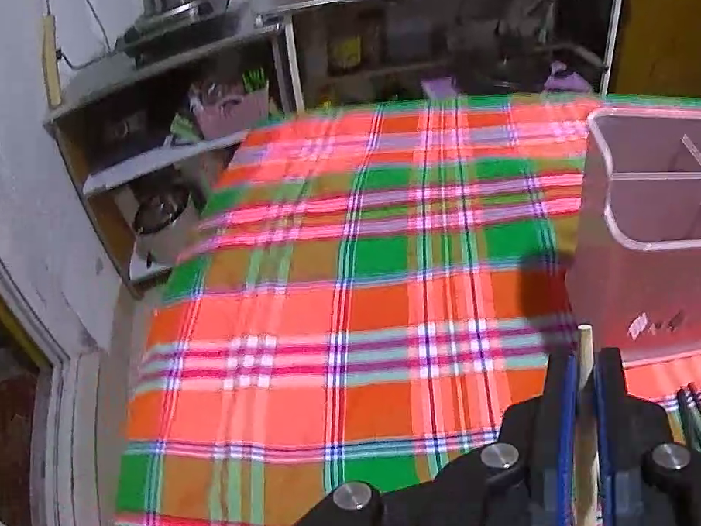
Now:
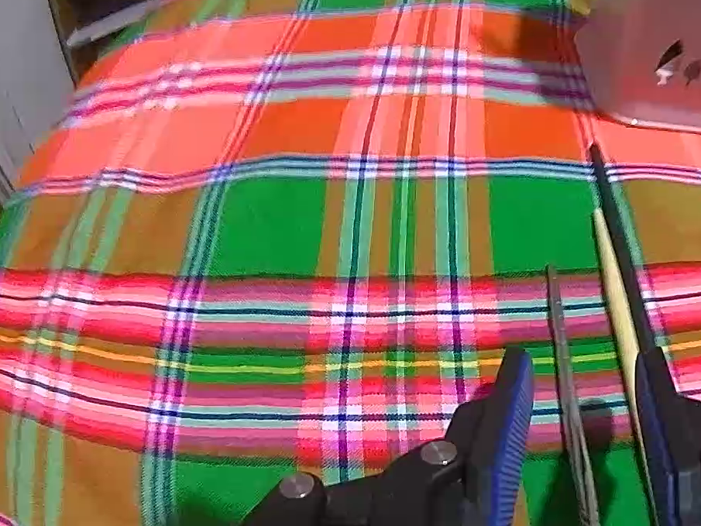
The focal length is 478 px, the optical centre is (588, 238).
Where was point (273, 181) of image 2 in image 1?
[375, 457]
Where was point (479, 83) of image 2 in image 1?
[500, 354]
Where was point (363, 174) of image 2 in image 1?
[437, 449]
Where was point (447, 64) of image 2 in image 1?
[473, 337]
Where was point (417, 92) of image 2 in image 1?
[457, 372]
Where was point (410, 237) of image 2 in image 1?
hidden
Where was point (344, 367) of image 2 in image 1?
out of view
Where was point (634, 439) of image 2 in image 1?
out of view
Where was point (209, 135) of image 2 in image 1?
[310, 417]
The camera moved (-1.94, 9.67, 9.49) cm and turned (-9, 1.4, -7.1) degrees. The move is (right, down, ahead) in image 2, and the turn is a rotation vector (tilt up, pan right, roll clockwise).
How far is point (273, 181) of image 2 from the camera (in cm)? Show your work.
In image 1: (375, 457)
Lens distortion: too large to triangulate
Depth ≈ 15.9 cm
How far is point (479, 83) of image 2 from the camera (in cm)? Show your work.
In image 1: (500, 354)
Lens distortion: too large to triangulate
Depth ≈ 22.4 cm
